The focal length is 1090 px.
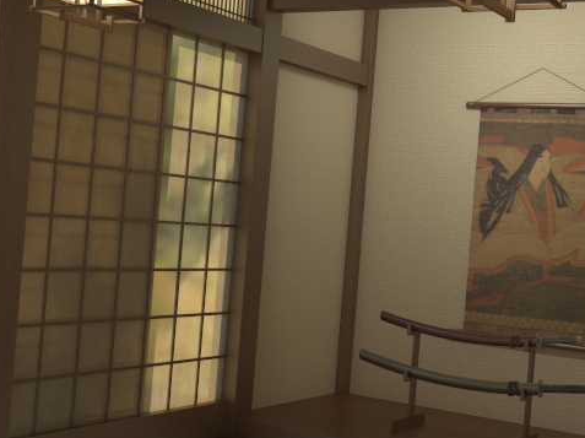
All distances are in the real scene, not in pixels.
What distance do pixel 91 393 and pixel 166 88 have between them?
159 cm

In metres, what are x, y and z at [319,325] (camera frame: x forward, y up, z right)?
(7.18, -0.70, 0.18)

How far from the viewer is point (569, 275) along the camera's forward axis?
671 centimetres

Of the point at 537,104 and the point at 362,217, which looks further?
the point at 362,217

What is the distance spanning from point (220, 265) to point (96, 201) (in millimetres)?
1150

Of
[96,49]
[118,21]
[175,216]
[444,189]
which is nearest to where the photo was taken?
[118,21]

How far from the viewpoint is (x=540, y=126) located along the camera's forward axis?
6.84 meters

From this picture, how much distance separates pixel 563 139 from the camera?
22.2ft

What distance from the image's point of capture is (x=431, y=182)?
7.21 meters

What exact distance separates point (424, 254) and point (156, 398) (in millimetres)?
2290

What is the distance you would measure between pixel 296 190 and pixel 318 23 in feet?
3.52

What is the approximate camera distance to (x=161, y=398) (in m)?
5.77

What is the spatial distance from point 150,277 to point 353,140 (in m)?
2.31

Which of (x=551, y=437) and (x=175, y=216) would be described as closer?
(x=175, y=216)

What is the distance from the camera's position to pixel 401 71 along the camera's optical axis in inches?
289

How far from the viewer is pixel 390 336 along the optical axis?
7320mm

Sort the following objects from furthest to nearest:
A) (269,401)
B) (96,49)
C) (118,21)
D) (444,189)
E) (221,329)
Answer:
(444,189), (269,401), (221,329), (96,49), (118,21)

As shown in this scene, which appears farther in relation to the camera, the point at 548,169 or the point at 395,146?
the point at 395,146

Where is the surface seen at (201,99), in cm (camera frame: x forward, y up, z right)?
(589, 65, -49)

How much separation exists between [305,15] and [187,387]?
242 centimetres

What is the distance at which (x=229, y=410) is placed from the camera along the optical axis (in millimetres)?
6234

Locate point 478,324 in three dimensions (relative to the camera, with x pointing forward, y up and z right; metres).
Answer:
(6.99, -0.67, 1.18)

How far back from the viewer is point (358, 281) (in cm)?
745
